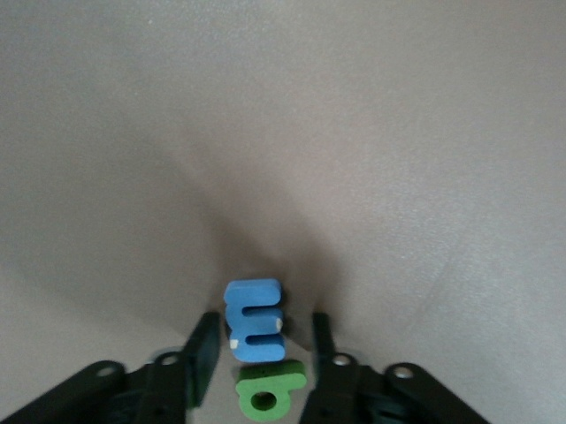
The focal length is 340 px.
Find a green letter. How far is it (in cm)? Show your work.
Location: (271, 390)
Endpoints: (239, 397), (304, 386)
Size in pixels = √((304 - 239)² + (397 - 386)²) = 66 px
Actual size ≈ 3.0 cm
Distance = focal length × actual size / size in pixels = 340 × 3.0 / 66 = 15.5 cm
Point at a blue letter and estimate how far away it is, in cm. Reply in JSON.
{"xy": [255, 321], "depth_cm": 14.6}
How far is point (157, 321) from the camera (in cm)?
15.6
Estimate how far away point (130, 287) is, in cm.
15.2
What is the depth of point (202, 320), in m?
0.153
